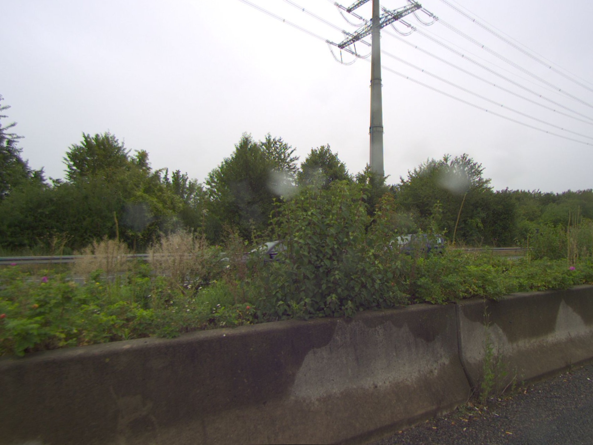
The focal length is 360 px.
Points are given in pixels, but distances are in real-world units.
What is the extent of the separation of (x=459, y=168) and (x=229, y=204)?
23.7 metres

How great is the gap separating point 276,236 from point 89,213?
20831 millimetres

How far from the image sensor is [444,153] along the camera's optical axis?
37.0m

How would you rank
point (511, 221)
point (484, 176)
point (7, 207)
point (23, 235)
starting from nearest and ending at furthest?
point (7, 207), point (23, 235), point (484, 176), point (511, 221)

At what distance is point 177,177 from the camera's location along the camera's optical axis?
28.3 m

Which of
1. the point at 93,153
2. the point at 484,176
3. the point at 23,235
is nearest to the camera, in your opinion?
the point at 23,235

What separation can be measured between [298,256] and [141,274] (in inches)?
75.9

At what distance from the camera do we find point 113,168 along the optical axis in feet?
85.7

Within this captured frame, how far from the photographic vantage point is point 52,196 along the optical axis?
64.4 ft

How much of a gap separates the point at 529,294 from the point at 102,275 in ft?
14.4

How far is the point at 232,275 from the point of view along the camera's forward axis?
14.8ft

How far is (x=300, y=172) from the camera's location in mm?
35750

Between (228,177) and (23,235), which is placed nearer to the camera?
(23,235)

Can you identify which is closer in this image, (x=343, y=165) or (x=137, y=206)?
(x=137, y=206)

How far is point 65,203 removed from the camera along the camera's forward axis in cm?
2000

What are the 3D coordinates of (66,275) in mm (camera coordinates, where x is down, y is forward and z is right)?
(471, 3364, -2117)

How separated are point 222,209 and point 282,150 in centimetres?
1189

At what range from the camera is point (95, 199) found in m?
20.2

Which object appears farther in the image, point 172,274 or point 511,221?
point 511,221

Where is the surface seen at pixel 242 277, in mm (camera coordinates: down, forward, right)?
(653, 4501, -671)

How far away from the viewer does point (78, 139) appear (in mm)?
27783

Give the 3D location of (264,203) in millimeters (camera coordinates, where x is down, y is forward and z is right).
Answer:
(-1315, 25985, -2311)

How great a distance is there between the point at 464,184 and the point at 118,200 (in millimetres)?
30181
